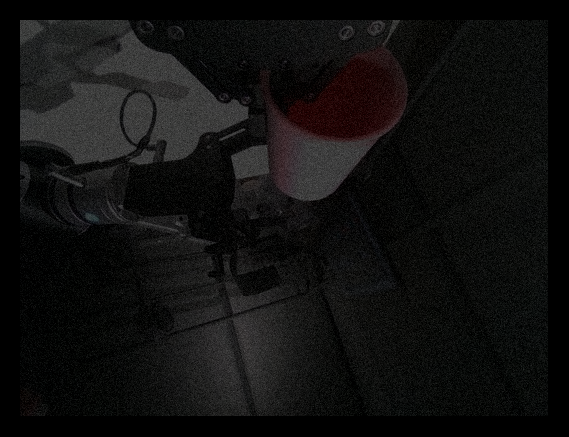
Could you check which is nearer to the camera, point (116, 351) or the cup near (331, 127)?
The cup near (331, 127), it seems.
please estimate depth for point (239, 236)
Close to 27 cm.
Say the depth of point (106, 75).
Looks like 41 cm.
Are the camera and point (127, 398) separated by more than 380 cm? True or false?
false
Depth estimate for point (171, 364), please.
316 cm.
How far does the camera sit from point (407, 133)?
Its depth is about 136 cm.
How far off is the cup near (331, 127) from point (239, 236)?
My estimate is 12 cm.
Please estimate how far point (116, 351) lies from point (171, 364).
roughly 54 cm
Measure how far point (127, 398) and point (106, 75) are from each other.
They're about 339 cm apart.
